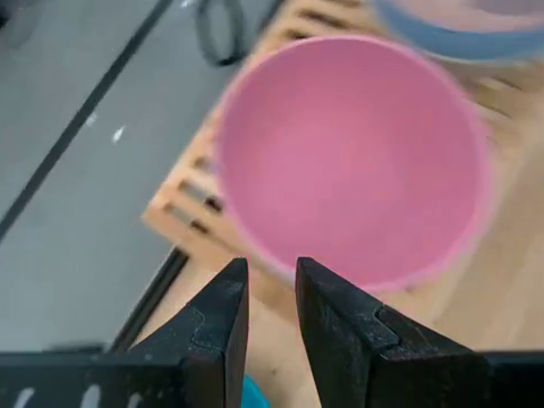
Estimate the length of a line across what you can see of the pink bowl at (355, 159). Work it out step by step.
Physical span ~ 14.6 cm
Edge pixels: (216, 130), (490, 190)
Span in pixels = sqrt((490 - 216)**2 + (190 - 130)**2) = 280 px
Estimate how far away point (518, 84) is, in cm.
30.8
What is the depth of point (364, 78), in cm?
22.6
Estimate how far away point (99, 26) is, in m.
1.81
